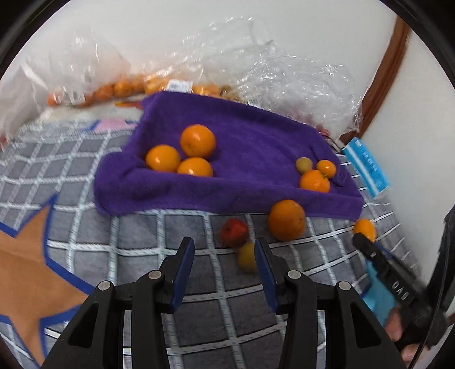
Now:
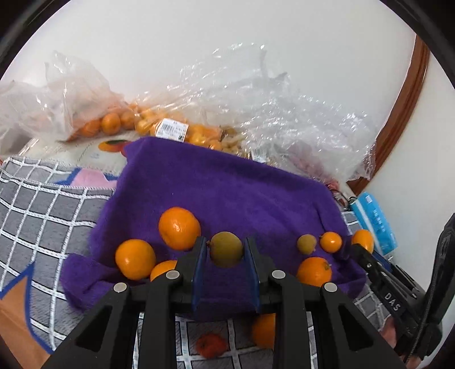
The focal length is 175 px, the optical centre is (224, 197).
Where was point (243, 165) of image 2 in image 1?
[243, 109]
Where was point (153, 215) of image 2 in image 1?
[173, 141]
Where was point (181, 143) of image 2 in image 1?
[189, 94]
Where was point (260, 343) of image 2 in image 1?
[279, 232]
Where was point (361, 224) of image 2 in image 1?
[353, 165]
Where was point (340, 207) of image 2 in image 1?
[332, 149]
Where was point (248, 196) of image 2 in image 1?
[249, 132]
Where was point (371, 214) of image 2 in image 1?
[362, 156]
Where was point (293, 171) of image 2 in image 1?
[286, 117]
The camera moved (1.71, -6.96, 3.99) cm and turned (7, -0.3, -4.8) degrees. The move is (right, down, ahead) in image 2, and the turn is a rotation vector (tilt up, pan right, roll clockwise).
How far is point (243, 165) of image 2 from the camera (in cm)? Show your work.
Match in image 1: (243, 109)
Lens distortion: too large to triangulate
Depth ≈ 26.2 cm
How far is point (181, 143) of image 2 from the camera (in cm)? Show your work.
Match in image 1: (189, 94)
Lens distortion: too large to triangulate
Depth ≈ 23.1 cm
